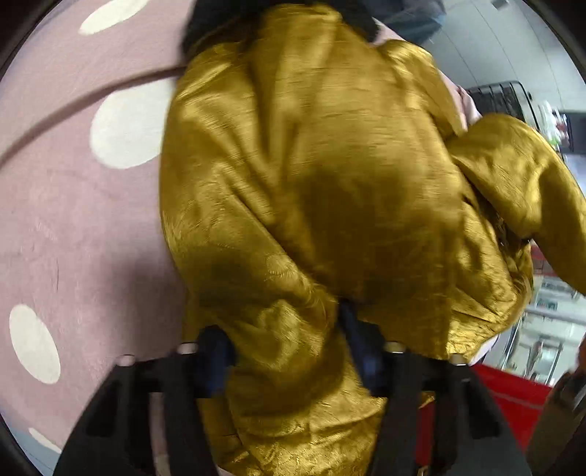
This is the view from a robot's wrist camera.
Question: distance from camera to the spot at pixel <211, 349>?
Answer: 3.0 in.

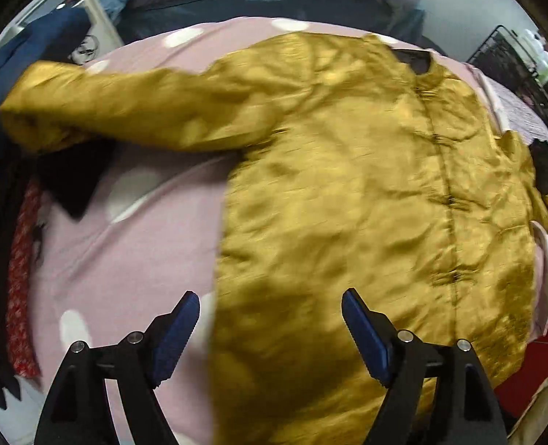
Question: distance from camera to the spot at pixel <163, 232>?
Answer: 9.7 in.

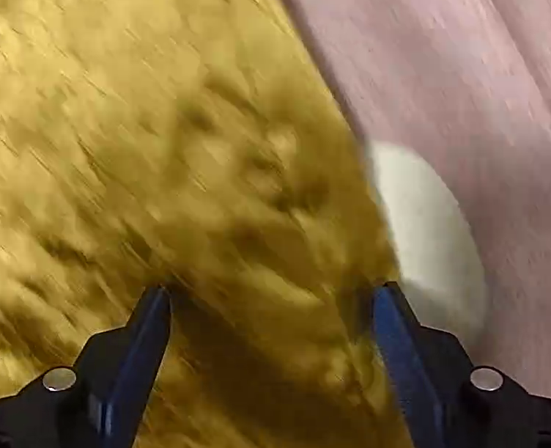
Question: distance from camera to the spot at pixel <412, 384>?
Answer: 3.3 in.

